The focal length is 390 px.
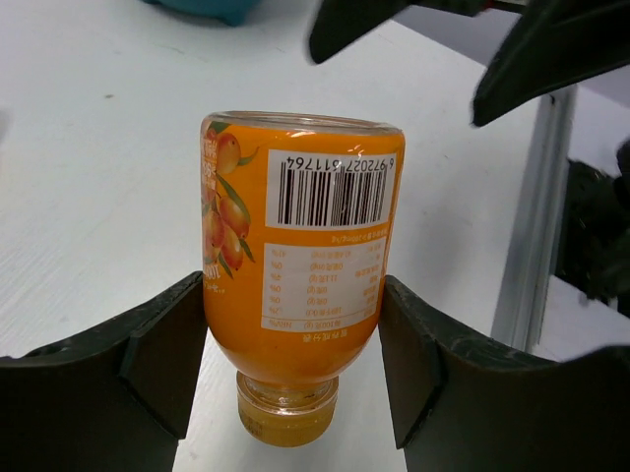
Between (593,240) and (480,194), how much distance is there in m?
0.14

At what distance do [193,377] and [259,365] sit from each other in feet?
0.08

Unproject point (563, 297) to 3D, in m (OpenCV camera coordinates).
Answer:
(0.282, 0.064, 0.422)

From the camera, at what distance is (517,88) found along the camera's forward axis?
126mm

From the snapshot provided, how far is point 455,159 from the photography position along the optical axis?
1.621 feet

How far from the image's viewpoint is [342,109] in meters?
0.49

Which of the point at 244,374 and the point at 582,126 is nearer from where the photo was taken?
the point at 244,374

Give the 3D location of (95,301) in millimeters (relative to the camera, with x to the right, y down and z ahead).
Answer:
(-179, 52, 324)

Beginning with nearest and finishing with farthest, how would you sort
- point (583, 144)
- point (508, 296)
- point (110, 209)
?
point (110, 209), point (508, 296), point (583, 144)

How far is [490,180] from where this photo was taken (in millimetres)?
490

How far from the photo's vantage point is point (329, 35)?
0.585ft

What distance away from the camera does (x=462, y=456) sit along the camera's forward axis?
0.07 meters

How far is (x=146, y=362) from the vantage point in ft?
0.30

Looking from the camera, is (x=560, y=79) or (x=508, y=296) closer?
(x=560, y=79)

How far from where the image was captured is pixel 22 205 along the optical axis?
34.9 centimetres

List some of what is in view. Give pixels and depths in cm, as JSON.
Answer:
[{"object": "orange bottle", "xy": [301, 256], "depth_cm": 10.4}]

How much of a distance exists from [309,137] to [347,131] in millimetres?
10

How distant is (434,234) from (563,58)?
306mm
